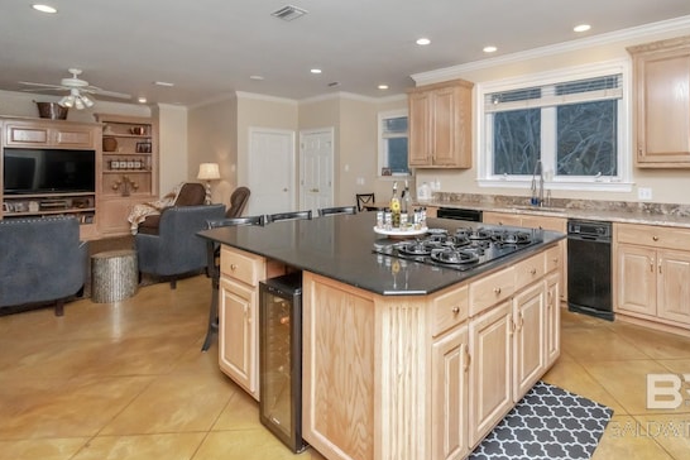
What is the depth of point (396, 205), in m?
2.52
